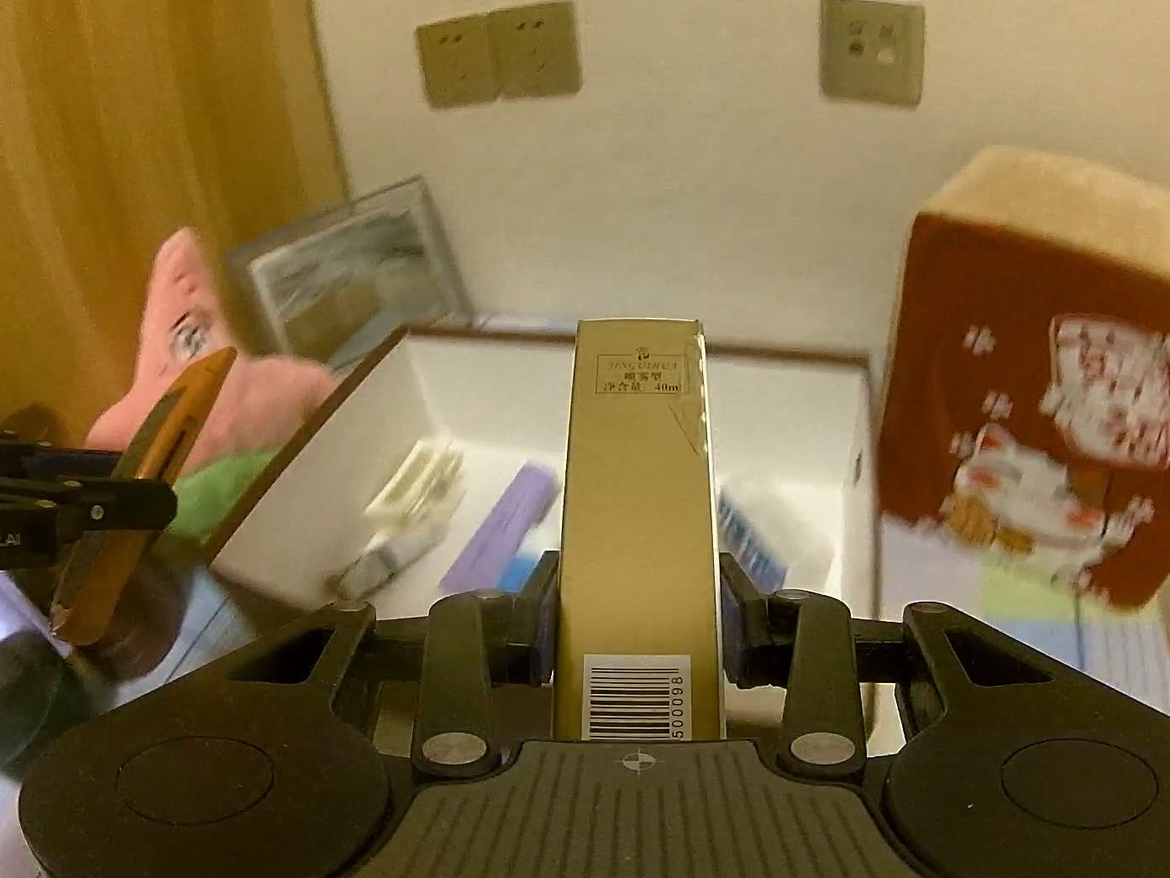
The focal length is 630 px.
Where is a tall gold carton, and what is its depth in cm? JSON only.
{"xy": [637, 508], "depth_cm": 13.0}
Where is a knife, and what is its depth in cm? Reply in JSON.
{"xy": [177, 427], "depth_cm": 20.3}
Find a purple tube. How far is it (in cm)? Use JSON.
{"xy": [506, 529], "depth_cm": 42.0}
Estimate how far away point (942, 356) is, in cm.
33.4
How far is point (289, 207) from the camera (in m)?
0.566
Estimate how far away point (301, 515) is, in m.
0.365
